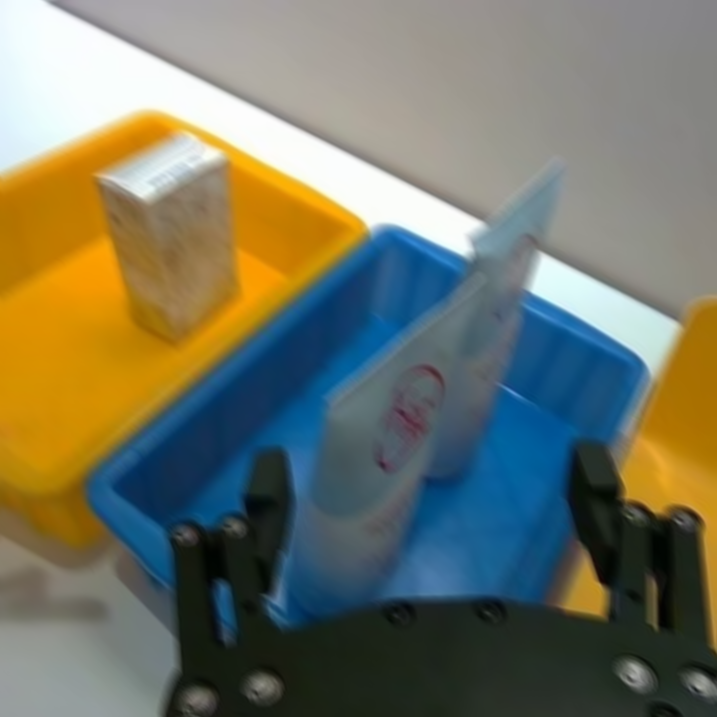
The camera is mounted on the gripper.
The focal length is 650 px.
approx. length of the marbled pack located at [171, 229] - 0.109 metres
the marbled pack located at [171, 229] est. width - 0.067 metres
